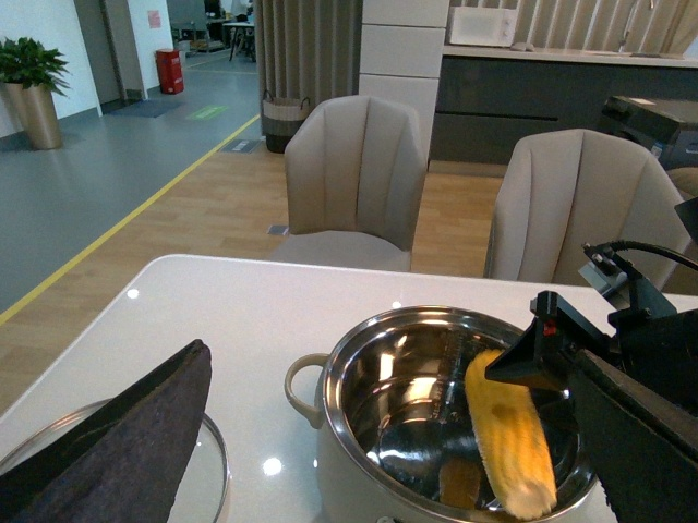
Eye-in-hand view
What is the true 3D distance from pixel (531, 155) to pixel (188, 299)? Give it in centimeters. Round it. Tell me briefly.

That's roughly 88 centimetres.

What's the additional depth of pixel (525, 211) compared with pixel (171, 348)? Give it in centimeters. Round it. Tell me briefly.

Roughly 47 centimetres farther from the camera.

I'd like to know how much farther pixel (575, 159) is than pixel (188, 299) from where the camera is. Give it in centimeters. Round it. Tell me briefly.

About 37 centimetres.

